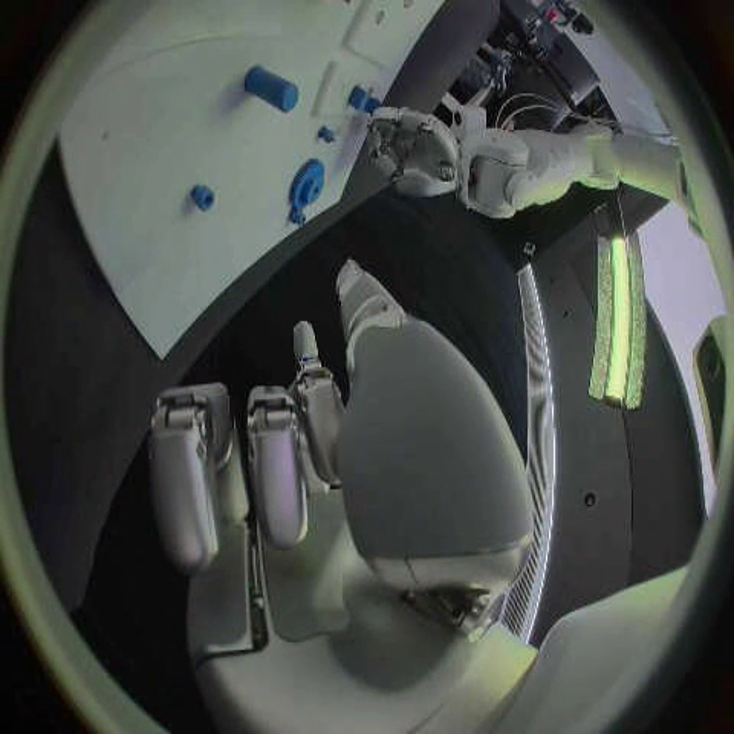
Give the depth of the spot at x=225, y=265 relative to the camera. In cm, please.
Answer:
About 20.0 cm.
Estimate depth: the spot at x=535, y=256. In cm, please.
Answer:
About 191.1 cm.
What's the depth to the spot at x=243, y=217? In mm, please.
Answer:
About 179 mm.
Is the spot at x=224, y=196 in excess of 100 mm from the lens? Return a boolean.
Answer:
True
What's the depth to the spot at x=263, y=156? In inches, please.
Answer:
About 5.6 in.
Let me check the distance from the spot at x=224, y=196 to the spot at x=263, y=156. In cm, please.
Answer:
About 4.9 cm.
